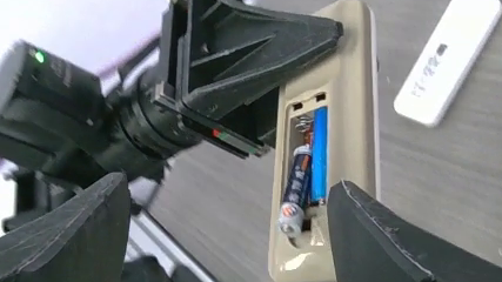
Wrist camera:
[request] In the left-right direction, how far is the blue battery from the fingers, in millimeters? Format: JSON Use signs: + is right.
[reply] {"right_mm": 37}
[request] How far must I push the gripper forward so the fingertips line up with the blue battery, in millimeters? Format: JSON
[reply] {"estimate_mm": 56}
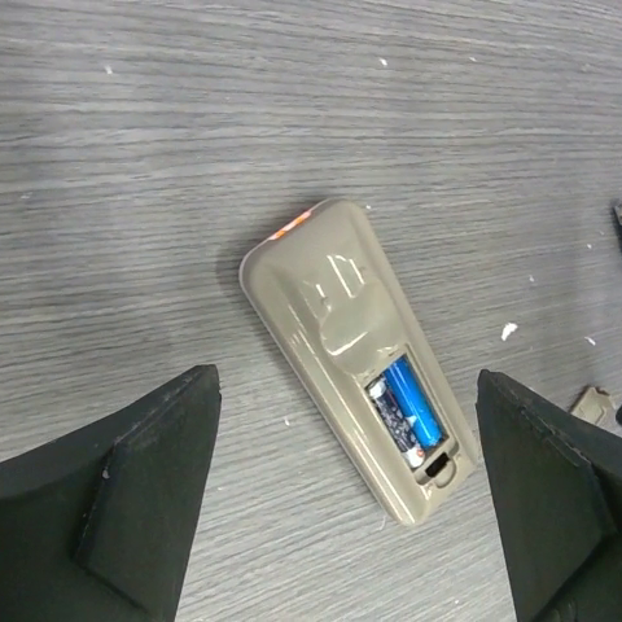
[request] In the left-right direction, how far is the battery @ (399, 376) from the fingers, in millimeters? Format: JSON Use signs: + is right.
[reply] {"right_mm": 19}
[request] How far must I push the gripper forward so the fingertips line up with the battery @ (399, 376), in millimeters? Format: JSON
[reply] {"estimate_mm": 33}
